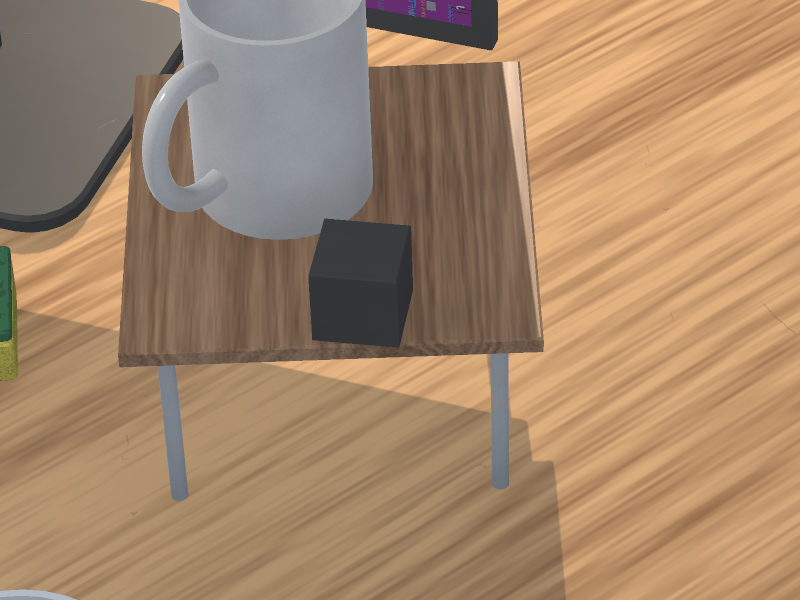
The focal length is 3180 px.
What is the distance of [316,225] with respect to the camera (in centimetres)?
126.7

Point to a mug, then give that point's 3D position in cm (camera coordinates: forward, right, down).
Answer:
[268,115], at (122.6, -5.1, -7.1)

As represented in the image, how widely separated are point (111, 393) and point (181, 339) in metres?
0.126

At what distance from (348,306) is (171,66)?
0.325 m

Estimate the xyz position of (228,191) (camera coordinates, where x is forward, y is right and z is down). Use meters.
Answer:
(1.259, -0.068, -0.043)

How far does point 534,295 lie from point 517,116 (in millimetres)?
113

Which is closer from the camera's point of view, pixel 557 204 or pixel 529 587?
pixel 529 587

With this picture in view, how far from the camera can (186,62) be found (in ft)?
4.066

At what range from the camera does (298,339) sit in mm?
1223

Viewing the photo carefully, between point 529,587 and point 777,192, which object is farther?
point 777,192

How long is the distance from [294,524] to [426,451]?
6.7cm

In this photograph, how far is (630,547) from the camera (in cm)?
126.7

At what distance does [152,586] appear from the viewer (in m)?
1.258

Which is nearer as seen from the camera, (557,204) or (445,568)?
(445,568)

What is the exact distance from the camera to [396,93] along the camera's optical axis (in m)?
1.337

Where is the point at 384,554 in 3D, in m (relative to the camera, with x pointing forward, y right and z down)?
(1.268, -0.006, 0.101)

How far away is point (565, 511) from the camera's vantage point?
1.283 meters

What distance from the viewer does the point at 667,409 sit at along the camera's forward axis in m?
1.326
